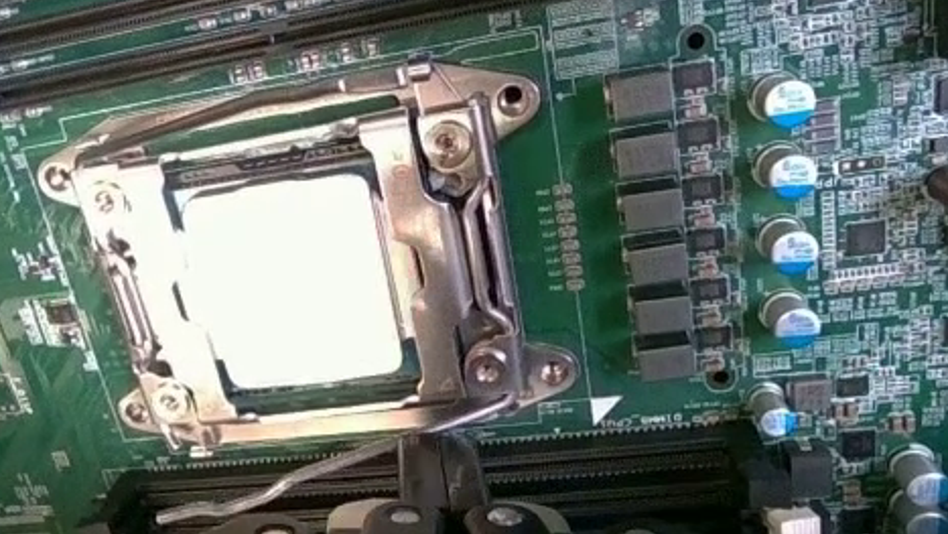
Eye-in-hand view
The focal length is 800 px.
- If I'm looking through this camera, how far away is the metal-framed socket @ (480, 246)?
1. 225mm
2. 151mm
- 2
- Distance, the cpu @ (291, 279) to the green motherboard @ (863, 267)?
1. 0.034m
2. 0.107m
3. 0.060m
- 2
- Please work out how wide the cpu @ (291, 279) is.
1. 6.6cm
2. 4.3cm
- 2
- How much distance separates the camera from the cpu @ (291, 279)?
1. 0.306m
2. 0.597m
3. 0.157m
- 3
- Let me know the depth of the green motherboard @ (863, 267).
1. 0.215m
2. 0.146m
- 2
